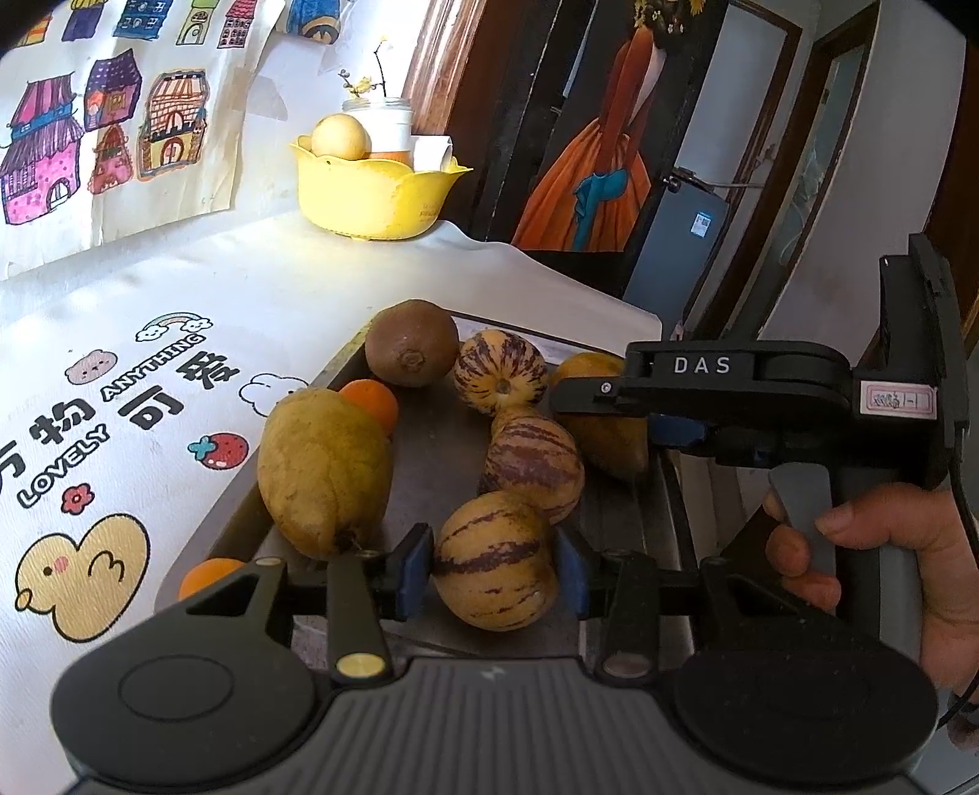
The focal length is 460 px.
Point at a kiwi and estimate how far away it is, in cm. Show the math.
Position in the image: (413, 340)
Edges: (368, 332), (457, 354)
Size in pixels = √((457 - 368)² + (354 - 332)²) = 92 px
Real size ≈ 5.2 cm
Distance = focal length · real size / size in pixels = 460 · 5.2 / 92 = 26.0 cm
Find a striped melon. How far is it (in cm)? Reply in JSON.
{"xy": [494, 575], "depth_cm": 12.9}
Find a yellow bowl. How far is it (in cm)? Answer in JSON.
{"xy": [368, 200], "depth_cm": 40.5}
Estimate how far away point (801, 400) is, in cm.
12.2
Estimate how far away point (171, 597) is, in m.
0.116
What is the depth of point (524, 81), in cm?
61.8
